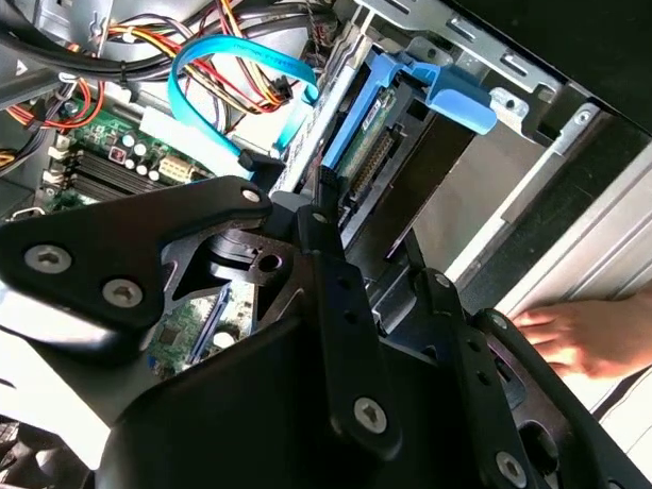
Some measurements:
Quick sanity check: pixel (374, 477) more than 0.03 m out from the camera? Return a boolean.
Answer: true
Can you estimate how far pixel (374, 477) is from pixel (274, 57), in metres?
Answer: about 0.172 m
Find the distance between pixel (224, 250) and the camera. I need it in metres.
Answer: about 0.109 m
